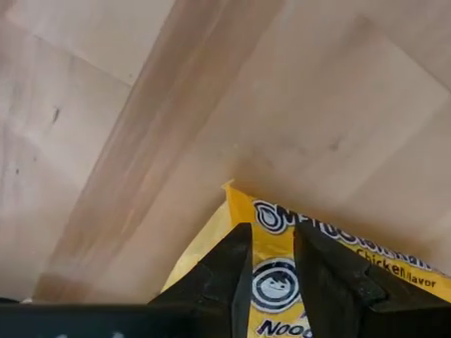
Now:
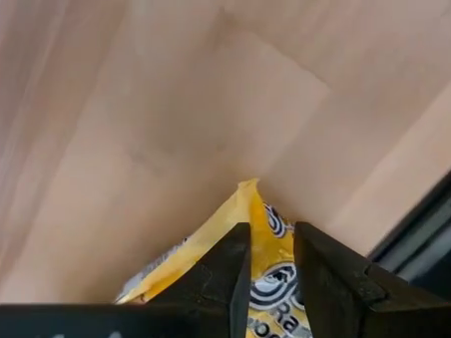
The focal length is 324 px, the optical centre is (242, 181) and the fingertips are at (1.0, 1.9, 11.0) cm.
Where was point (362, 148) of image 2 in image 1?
out of view
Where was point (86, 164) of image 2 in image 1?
[209, 153]
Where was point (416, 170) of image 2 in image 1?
out of view
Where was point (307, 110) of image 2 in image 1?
[423, 116]
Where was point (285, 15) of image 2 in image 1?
[422, 19]
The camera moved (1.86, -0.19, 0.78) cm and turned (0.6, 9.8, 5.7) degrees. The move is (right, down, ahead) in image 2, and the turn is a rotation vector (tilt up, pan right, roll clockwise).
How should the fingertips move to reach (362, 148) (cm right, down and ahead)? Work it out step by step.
Match in image 1: out of view, so can't triangulate
Depth ~ 13.4 cm
Right of the camera = (x - centre x) * depth / focal length = (362 - 242) * 13.4 / 324 = 5.0 cm
Down from the camera = (y - centre y) * depth / focal length = (148 - 181) * 13.4 / 324 = -1.4 cm
From the fingertips = (right, down, depth) - fingertips = (5.0, -1.4, 13.4) - (1.0, 1.9, 11.0) = (4.0, -3.3, 2.4) cm
Would closing now pinch that exact spot? no
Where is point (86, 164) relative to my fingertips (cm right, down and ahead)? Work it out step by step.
Match in image 1: (209, 153)
Lens distortion: small
Corrected for the turn = (209, 153) rotated by (-0.6, -9.8, -5.7) degrees = (149, 162)
Shift in x = 149 - 86 = 63 px
Pixels from centre = 149 - 242 = -93 px
Depth = (focal length * move right - pixels from centre * move ahead) / shift = (324 * 1.86 - (-93) * 0.78) / 63 = (602.64 - (-72.54)) / 63 = 675.18 / 63 = 10.7 cm
Right of the camera = (x - centre x) * depth / focal length = (86 - 242) * 10.7 / 324 = -5.2 cm
Down from the camera = (y - centre y) * depth / focal length = (164 - 181) * 10.7 / 324 = -0.6 cm
From the fingertips = (right, down, depth) - fingertips = (-5.2, -0.6, 10.7) - (1.0, 1.9, 11.0) = (-6.2, -2.5, -0.3) cm
Would closing now pinch that exact spot? no
